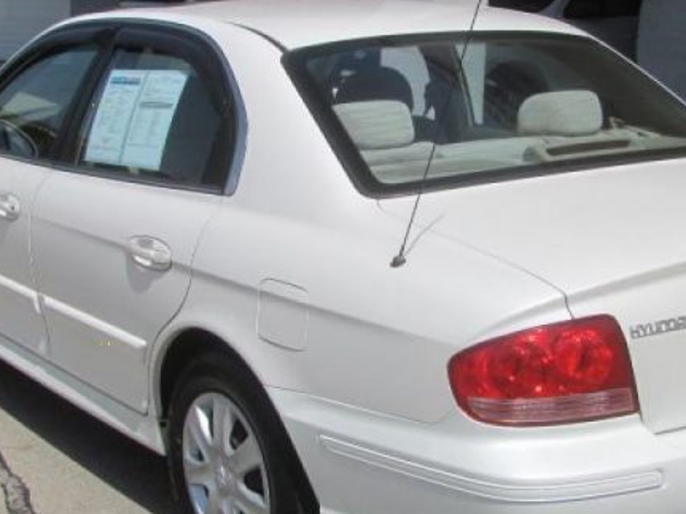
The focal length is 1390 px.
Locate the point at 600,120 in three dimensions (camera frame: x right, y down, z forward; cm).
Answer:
(82, -44, 440)

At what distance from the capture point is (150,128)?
449 centimetres

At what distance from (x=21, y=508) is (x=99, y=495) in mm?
261

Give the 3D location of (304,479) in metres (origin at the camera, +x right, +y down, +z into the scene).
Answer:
(-0.10, 0.59, 3.67)

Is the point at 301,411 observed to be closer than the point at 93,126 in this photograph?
Yes

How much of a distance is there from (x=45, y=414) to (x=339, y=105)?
88.1 inches

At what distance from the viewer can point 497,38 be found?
4.60 meters

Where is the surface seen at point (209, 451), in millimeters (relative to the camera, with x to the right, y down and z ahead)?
(-383, 557, 4008)

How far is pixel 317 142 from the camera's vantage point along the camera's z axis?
151 inches

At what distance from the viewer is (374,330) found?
3.38 meters

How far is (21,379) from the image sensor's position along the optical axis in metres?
6.01

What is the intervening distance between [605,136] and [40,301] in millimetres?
2019

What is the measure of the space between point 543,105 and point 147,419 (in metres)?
1.57

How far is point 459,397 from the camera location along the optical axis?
10.6 feet

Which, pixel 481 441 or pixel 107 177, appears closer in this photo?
pixel 481 441

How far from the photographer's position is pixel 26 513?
15.2 ft

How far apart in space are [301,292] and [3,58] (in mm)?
19845

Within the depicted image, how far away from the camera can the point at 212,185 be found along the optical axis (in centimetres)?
411

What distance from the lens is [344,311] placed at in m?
3.46

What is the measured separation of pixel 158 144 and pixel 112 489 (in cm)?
125

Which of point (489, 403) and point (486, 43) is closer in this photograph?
point (489, 403)
